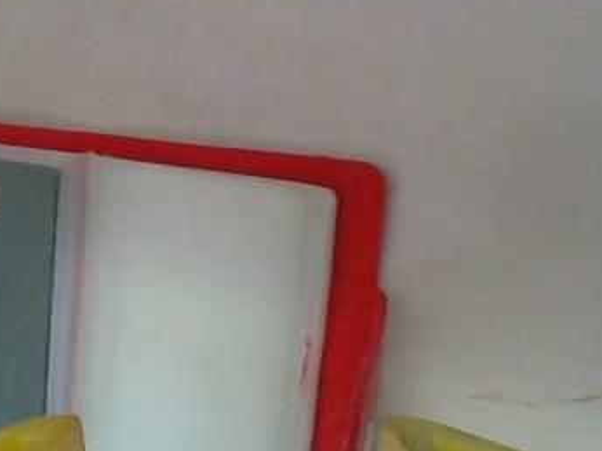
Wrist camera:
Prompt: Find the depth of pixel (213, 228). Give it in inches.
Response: 7.1 in

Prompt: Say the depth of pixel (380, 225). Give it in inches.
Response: 6.6 in

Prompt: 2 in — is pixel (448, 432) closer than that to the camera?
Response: no

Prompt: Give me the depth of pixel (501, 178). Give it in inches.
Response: 6.2 in

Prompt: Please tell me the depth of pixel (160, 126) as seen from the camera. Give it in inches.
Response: 7.3 in

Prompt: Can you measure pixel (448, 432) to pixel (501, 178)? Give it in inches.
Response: 3.3 in

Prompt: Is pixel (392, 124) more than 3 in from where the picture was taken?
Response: yes

